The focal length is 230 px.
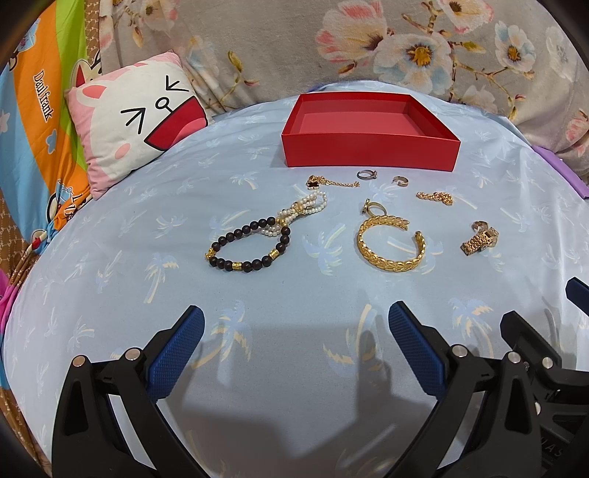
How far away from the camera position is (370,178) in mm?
251

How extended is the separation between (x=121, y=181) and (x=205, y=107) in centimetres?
35.3

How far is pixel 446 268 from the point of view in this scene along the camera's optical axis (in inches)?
5.90

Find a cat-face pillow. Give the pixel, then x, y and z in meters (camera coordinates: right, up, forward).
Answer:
[136, 121], at (-0.350, 0.260, 0.361)

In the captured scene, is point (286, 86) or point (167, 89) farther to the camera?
point (286, 86)

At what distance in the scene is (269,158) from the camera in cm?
32.5

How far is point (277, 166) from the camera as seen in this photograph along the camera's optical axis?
0.302 meters

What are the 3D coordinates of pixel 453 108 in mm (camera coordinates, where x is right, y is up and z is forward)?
(392, 322, 384)

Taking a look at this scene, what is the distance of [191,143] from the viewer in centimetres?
43.8

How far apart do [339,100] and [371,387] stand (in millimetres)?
489

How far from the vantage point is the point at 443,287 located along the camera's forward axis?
0.454ft

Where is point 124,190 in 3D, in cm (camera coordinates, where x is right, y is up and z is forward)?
(-33.4, 9.5, 34.6)

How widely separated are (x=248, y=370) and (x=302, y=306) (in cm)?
5.5

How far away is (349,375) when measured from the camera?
0.359ft

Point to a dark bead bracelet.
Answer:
(250, 245)

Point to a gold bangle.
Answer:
(392,243)

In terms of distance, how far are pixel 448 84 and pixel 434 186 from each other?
45.3 centimetres

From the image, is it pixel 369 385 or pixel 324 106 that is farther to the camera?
pixel 324 106

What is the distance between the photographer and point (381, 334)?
4.89 inches

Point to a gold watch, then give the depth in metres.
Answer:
[480,241], 0.152 metres

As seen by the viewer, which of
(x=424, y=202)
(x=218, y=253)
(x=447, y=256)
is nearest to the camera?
(x=447, y=256)

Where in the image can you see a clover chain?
(331,182)

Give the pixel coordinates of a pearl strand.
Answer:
(306,208)
